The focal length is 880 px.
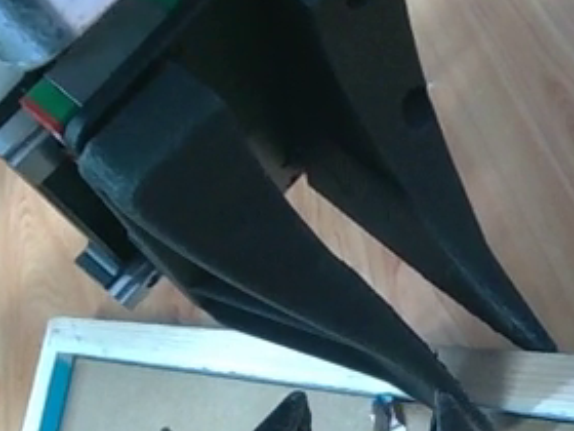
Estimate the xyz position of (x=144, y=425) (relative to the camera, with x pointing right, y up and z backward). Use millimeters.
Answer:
(-52, -79, -334)

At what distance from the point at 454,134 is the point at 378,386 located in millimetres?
82

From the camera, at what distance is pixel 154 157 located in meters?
0.13

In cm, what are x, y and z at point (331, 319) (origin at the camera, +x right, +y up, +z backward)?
(0.9, -2.1, -17.4)

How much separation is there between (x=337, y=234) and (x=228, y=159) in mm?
157

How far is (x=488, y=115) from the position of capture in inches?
10.26

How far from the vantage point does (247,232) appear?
154 mm

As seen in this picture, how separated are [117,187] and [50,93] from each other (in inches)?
0.69

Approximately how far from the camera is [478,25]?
27.5cm

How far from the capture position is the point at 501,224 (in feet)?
0.80

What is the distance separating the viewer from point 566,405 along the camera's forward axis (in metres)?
0.19

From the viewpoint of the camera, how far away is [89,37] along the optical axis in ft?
0.46

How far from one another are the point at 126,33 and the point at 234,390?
0.18 m

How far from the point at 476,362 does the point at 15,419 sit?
11.56 inches

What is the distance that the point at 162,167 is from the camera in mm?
134

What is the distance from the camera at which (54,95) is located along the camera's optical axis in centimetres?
13.7

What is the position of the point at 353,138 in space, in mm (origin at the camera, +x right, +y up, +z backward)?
(14, 15, -175)

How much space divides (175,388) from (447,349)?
13.4 centimetres
